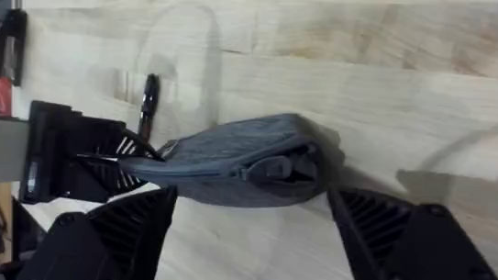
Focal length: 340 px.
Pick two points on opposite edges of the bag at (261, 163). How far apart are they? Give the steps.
True size ≈ 16.0 cm
Edges: (152, 182), (321, 153)
Size in pixels = √((321 − 152)² + (182 − 153)²) = 171 px
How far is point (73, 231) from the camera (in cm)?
12.9
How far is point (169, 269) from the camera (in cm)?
47.5
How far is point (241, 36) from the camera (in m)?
0.359
